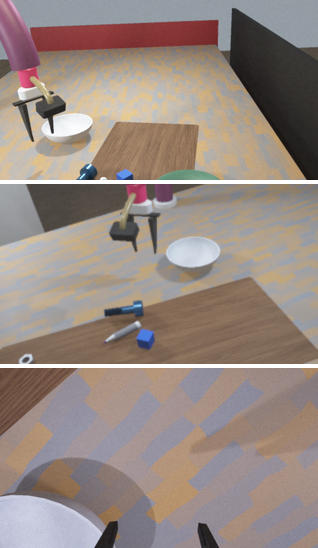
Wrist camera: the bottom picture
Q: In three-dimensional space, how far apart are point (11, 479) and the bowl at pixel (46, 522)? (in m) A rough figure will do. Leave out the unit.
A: 0.06
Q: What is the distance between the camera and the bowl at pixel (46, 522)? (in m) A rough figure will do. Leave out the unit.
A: 0.20
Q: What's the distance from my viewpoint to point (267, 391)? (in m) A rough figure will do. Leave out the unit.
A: 0.16
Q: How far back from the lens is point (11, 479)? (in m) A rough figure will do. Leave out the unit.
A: 0.19
